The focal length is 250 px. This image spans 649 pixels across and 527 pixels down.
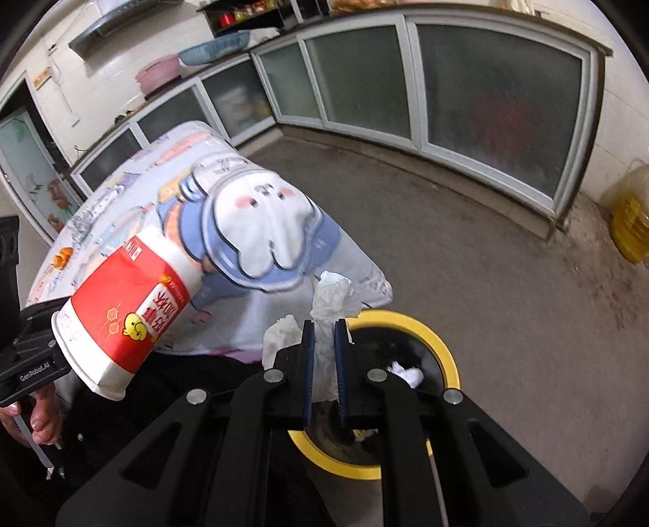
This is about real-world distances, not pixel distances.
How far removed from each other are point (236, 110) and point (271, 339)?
175.4cm

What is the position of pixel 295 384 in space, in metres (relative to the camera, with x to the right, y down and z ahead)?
(-0.011, 0.043, 0.080)

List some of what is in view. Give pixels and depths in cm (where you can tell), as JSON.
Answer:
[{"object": "yellow-rimmed trash bin", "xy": [443, 348], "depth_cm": 33.8}, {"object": "white wad", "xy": [407, 372]}, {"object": "orange scrap", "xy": [62, 257]}, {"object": "crumpled white tissue", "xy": [331, 297], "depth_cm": 14.2}, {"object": "foil wad", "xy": [80, 224]}]

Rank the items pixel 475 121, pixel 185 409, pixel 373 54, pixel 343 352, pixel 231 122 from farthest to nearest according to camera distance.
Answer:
pixel 231 122 → pixel 373 54 → pixel 475 121 → pixel 343 352 → pixel 185 409

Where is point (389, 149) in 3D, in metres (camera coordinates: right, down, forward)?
(0.295, -0.522, 1.037)

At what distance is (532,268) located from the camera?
615 mm

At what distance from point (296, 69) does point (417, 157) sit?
823 mm

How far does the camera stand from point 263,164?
1446 mm

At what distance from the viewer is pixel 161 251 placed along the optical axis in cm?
11.5

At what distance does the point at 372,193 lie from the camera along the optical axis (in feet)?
3.315

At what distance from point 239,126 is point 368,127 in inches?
38.14

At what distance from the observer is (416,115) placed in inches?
30.28

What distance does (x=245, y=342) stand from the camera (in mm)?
328

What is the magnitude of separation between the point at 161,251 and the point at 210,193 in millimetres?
166

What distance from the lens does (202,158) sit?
1.075 feet

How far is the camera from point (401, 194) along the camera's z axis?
96.4 cm

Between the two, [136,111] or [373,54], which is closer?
[373,54]

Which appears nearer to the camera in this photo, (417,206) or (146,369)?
(146,369)
